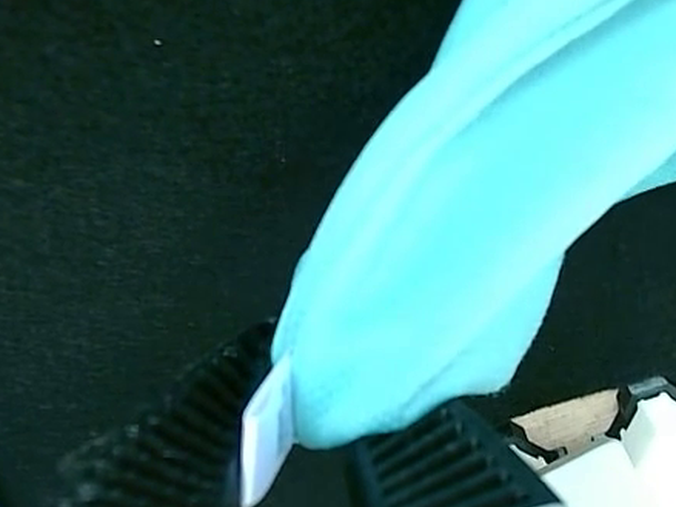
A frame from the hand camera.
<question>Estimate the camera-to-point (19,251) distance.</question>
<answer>About 7.2 inches</answer>
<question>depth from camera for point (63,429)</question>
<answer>About 8.6 inches</answer>
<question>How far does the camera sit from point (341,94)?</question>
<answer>About 6.5 inches</answer>
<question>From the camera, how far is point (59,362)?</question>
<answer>About 8.1 inches</answer>
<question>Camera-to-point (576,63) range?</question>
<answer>About 4.2 inches</answer>
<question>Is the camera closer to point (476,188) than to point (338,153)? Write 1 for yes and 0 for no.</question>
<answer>1</answer>
